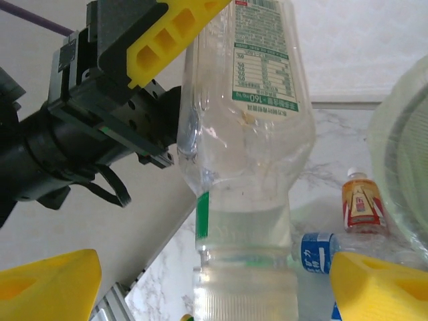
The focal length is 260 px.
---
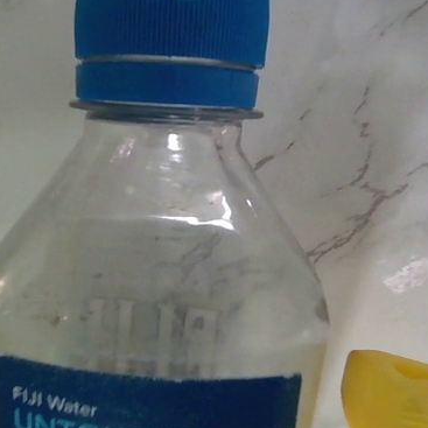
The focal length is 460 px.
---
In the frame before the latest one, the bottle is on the right.
